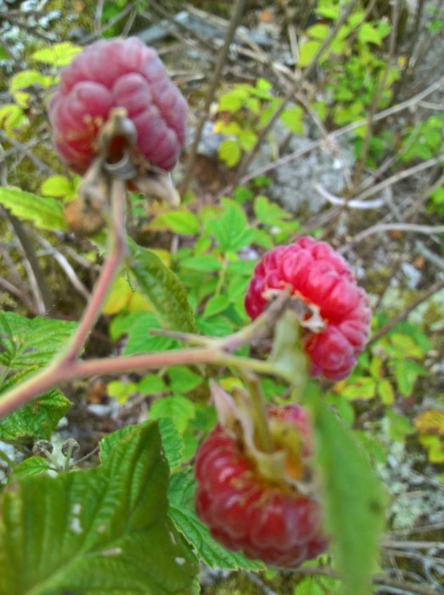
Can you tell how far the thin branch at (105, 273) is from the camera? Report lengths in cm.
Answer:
Maybe 8 centimeters.
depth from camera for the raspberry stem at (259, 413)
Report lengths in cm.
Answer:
The raspberry stem at (259, 413) sits about 9 centimeters away.
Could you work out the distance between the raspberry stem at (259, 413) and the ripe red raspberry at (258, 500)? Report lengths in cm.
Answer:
Estimated: 1 centimeter.
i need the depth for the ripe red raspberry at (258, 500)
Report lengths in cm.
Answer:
Roughly 9 centimeters from the viewpoint.
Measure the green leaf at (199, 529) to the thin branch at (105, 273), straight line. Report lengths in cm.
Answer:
My estimate is 6 centimeters.
